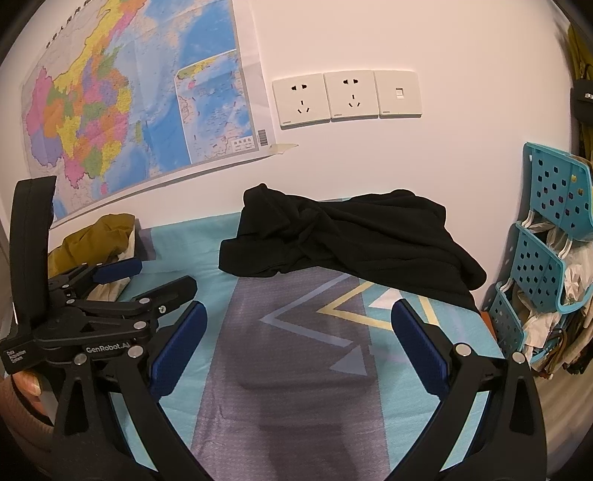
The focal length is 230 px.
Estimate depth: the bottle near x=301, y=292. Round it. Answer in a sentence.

I don't see a bottle.

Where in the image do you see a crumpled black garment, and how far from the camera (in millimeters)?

x=345, y=237, 296 millimeters

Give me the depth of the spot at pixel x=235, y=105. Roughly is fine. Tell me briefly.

Around 330 millimeters.

